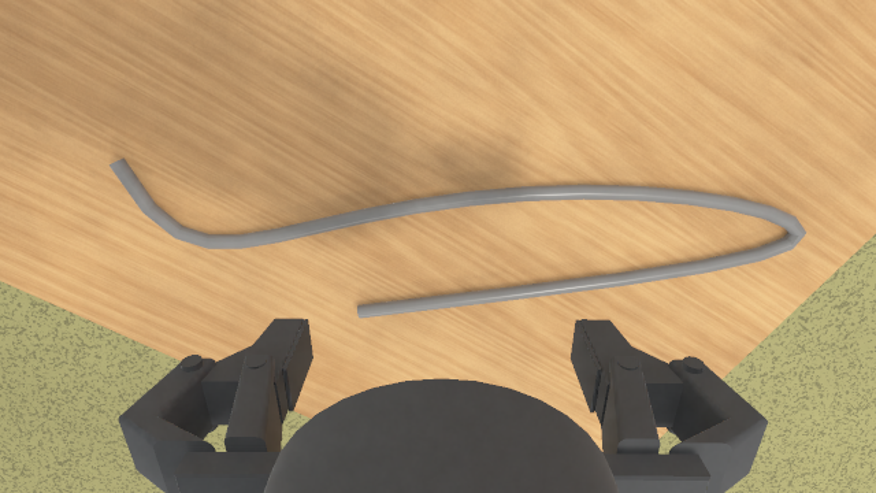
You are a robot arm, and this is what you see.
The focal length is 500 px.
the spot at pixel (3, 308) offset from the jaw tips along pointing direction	8.7cm
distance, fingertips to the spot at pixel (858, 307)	22.9cm
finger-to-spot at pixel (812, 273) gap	20.0cm
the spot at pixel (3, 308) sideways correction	21.0cm left
